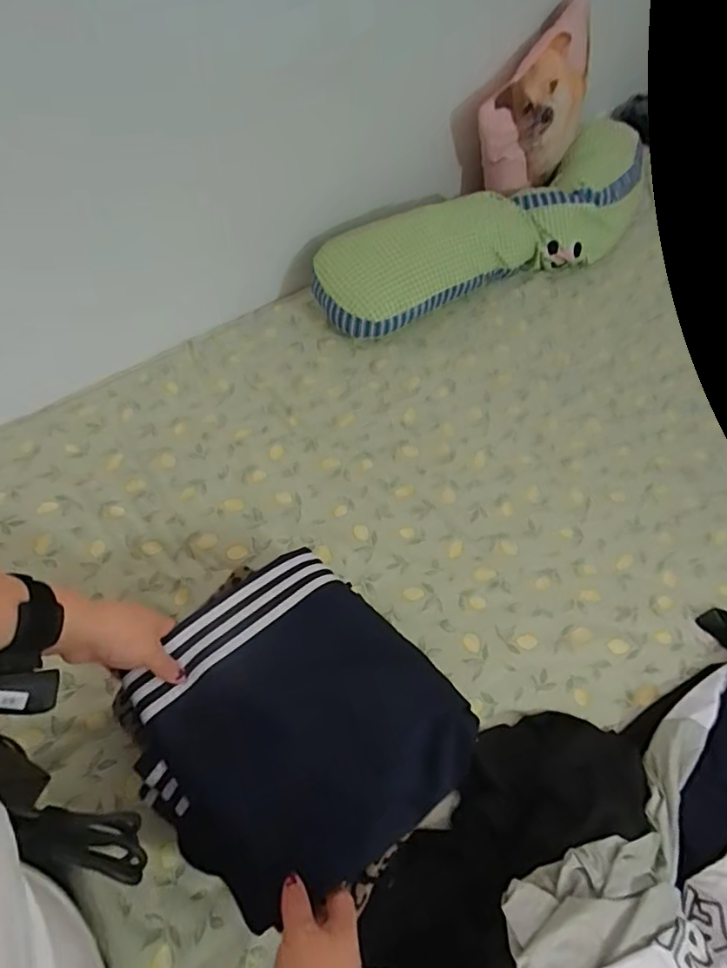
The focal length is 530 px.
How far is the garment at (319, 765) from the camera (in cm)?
50.8
